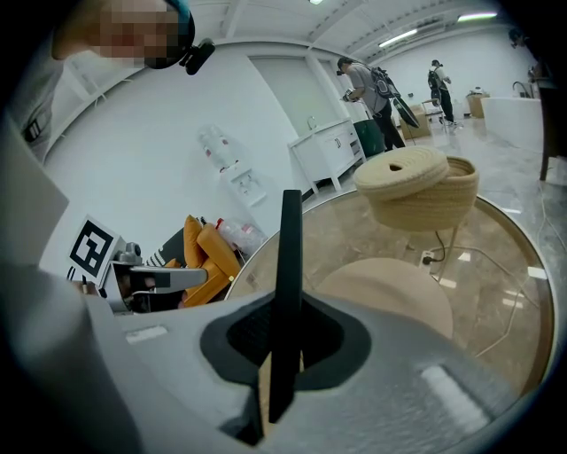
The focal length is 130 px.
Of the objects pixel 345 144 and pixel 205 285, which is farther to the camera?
pixel 345 144

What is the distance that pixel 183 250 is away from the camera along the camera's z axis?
3.652 feet

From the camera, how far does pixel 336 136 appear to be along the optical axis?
1.495 metres

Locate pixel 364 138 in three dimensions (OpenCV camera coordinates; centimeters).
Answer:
(137.3, -146.5, 192.4)

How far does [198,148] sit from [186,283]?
156.3 cm

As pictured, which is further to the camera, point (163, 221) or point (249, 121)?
point (249, 121)

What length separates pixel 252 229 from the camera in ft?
4.283

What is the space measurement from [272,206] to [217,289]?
92.2 cm

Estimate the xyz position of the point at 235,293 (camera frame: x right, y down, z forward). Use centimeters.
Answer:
(-13.3, 18.4, 31.4)

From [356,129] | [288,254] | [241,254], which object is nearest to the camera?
[288,254]

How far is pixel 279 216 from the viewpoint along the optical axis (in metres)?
1.452

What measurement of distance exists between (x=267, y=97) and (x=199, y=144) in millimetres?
1172

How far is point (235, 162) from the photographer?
4.077 feet

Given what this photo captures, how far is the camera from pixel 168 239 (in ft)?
3.778

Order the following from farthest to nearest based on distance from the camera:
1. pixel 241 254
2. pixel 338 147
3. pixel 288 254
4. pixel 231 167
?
pixel 338 147, pixel 241 254, pixel 231 167, pixel 288 254

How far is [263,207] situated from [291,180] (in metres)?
0.696

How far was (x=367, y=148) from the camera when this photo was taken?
2050mm

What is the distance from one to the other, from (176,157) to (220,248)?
1.115 metres

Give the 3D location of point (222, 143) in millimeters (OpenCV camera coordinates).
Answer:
(-602, -755, 1099)

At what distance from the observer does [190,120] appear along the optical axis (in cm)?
105.5

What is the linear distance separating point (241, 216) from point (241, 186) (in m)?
0.427

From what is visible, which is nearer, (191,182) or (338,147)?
(191,182)

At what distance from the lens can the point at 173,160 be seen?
1.066 meters
